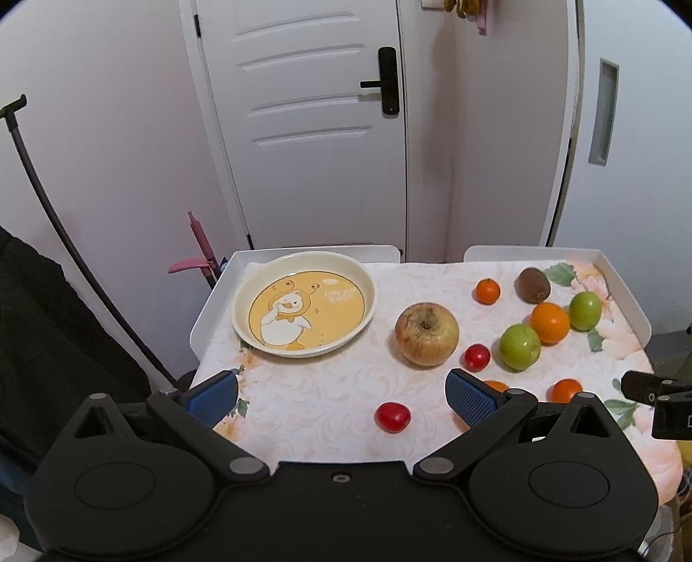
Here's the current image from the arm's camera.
From this photo, how wide is the large yellowish apple?
a: 5.3 inches
b: 2.8 inches
c: 0.8 inches
d: 1.5 inches
b
If I'm looking through this camera, how far away is the white door?
a: 29.6 inches
b: 44.9 inches
b
